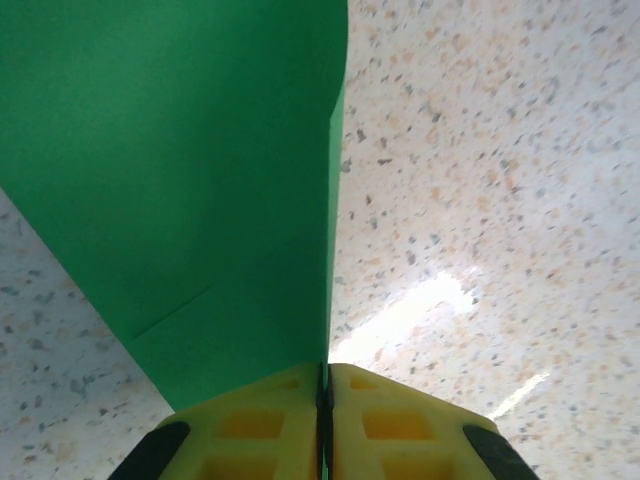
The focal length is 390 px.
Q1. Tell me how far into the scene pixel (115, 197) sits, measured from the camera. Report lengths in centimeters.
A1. 9.5 cm

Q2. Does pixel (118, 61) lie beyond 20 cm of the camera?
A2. no

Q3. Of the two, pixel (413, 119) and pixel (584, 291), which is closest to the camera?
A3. pixel (413, 119)

